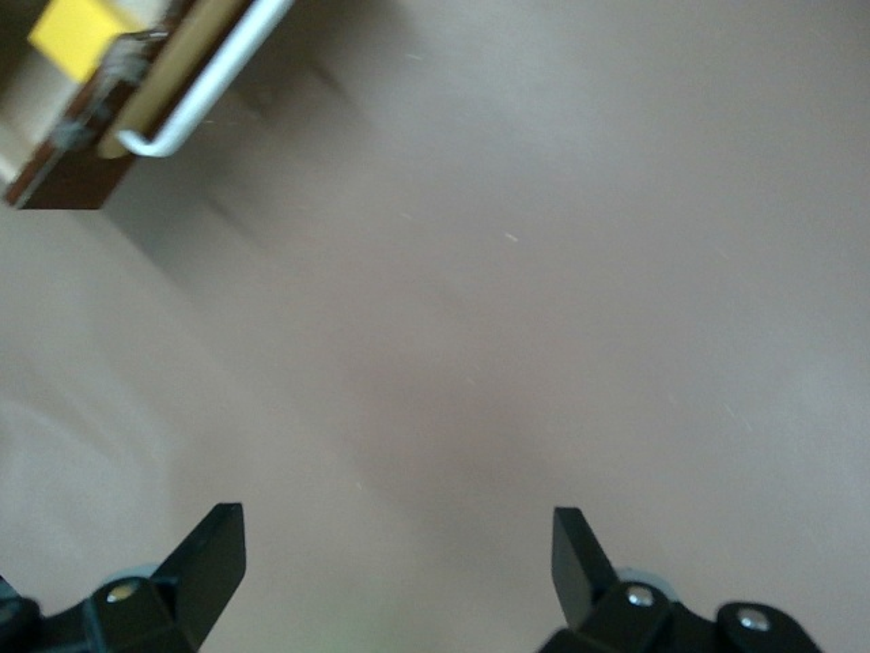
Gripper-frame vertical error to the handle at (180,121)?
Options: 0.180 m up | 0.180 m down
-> 0.180 m up
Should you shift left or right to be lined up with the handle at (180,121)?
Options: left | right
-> left
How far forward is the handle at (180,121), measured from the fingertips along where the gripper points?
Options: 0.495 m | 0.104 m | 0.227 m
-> 0.227 m
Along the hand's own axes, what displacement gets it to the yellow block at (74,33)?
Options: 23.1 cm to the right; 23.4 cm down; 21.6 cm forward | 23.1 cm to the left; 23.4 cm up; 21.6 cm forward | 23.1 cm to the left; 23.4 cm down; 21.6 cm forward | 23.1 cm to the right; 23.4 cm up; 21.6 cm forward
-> 23.1 cm to the left; 23.4 cm up; 21.6 cm forward
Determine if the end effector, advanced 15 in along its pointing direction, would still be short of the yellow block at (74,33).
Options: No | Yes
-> No
